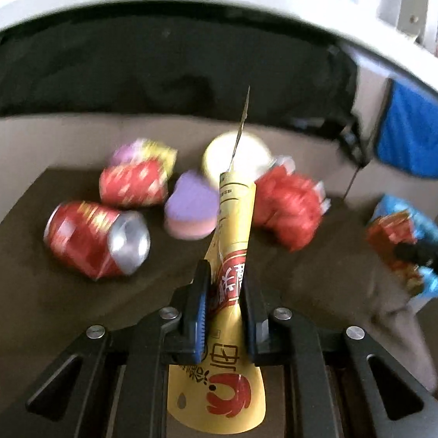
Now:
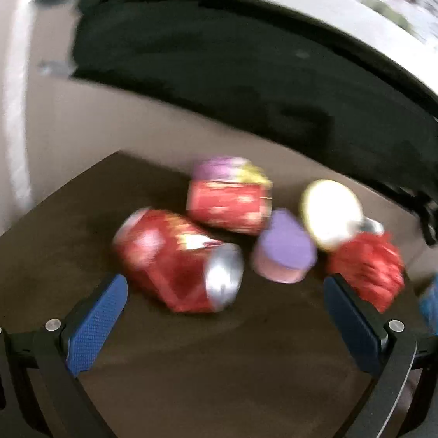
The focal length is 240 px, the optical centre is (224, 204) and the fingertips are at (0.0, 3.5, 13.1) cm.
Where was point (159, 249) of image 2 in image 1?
[74, 234]
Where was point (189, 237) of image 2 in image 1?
[95, 219]
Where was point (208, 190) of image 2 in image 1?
[113, 176]
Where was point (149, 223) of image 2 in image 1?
[63, 216]
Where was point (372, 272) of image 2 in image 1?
[282, 206]
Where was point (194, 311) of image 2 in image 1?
[109, 277]
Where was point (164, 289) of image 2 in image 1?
[83, 264]
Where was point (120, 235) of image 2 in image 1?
[46, 231]
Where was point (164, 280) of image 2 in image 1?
[81, 258]
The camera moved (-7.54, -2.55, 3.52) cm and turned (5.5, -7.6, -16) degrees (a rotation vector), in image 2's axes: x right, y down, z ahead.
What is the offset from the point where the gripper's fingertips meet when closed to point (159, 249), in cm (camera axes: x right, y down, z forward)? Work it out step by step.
Same point in image 1: (74, 234)
Lens distortion: too large to triangulate
Estimated depth ≈ 18.6 cm
Right of the camera ≈ -5.2 cm
Down from the camera ≈ 3.7 cm
From the fingertips = (right, down, depth) - fingertips = (-5.2, 3.7, 18.6) - (0.0, 3.5, 13.1) = (-5.2, 0.2, 5.5) cm
Between the fingers? no
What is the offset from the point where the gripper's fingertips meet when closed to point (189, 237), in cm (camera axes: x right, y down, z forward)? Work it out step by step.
Same point in image 1: (95, 219)
Lens distortion: too large to triangulate
Estimated depth ≈ 20.3 cm
Right of the camera = (x - centre x) · depth / focal length = (189 - 224) · 20.3 / 240 = -3.0 cm
Down from the camera = (y - centre y) · depth / focal length = (237 - 204) · 20.3 / 240 = 2.8 cm
From the fingertips = (right, down, depth) - fingertips = (-3.0, 2.8, 20.3) - (0.0, 3.5, 13.1) = (-3.0, -0.7, 7.2) cm
Between the fingers? no
